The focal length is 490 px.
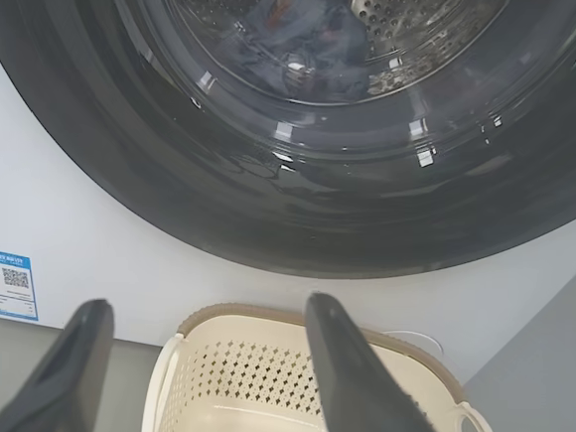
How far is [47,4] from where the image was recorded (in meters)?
0.274

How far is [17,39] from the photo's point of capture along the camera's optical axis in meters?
0.276

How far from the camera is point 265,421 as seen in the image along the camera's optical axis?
20.74 inches

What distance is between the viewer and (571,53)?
1.038 ft

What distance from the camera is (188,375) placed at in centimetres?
46.1

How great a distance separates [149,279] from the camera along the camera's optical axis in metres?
0.455

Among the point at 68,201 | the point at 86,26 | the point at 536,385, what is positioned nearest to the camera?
the point at 86,26

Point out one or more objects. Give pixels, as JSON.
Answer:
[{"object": "clothes", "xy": [298, 42]}]

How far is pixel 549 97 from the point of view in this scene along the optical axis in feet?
1.083

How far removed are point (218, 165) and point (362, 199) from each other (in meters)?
0.110

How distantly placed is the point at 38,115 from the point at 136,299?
22.7cm

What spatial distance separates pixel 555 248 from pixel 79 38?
41.8cm

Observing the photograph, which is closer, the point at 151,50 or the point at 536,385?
the point at 151,50

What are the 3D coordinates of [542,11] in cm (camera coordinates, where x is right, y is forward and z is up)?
(15.9, 32.2, 12.9)

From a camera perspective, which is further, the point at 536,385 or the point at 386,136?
the point at 536,385

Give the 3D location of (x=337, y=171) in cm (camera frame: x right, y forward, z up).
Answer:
(3.6, 36.9, 3.3)

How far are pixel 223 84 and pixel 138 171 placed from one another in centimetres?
9.0

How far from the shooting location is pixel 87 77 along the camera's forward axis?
11.81 inches
